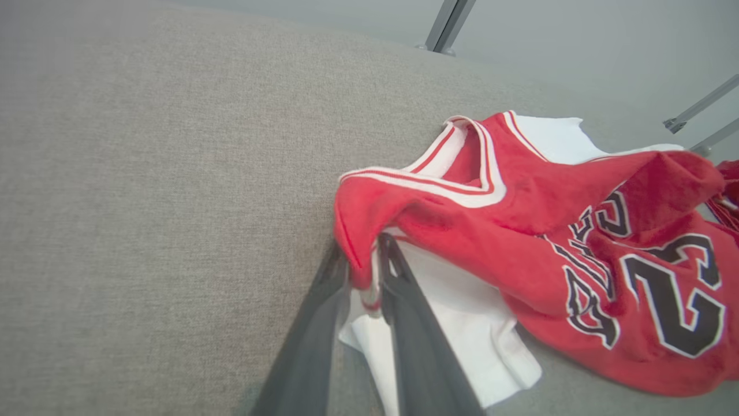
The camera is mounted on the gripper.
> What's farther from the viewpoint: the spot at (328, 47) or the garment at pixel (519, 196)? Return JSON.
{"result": "spot at (328, 47)"}
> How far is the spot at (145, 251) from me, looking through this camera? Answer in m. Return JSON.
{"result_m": 0.140}
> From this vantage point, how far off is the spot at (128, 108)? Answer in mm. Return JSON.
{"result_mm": 179}
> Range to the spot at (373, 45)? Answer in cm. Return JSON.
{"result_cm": 32.0}
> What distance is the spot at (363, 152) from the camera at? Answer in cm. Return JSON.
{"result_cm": 21.2}
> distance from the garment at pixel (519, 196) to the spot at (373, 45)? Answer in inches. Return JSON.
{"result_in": 9.9}
